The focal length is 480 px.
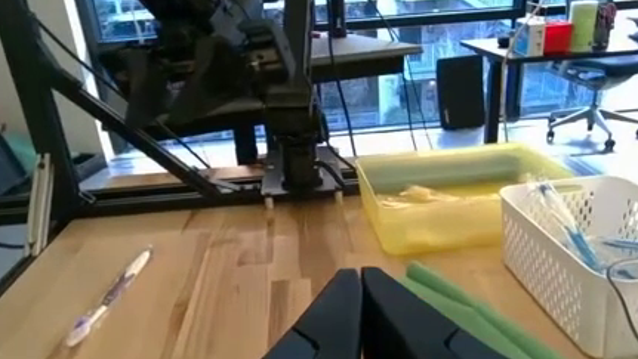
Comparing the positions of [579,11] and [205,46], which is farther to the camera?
[579,11]

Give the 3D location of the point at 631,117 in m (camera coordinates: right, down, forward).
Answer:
(2.348, -0.466, 3.599)

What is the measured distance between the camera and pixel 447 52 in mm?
3594

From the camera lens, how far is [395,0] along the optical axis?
3.518 metres

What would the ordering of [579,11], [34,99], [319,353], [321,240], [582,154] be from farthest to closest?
[582,154]
[579,11]
[34,99]
[321,240]
[319,353]

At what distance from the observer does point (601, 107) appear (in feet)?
12.043

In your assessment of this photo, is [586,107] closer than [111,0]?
No

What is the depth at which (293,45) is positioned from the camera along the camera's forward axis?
2.352ft

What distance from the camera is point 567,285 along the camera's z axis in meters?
0.398

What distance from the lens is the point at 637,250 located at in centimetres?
43.1

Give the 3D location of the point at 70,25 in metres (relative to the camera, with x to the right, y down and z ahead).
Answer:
(-1.615, -0.997, 3.149)

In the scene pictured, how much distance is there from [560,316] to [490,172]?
34.3cm

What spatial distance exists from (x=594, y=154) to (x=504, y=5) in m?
1.246

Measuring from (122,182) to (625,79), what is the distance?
11.936ft

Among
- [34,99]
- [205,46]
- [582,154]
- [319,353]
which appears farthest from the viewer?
[582,154]

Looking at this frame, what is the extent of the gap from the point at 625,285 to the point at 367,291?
0.336 metres

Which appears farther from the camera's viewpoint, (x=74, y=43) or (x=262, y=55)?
(x=74, y=43)

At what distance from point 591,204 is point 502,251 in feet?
0.371

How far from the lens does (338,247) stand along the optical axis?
0.596m

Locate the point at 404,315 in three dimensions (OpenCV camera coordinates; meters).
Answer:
(0.014, 0.022, 0.078)

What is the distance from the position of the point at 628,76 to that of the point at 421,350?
4.004 m

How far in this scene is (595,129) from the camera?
11.659 feet

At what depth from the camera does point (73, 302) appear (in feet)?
1.709
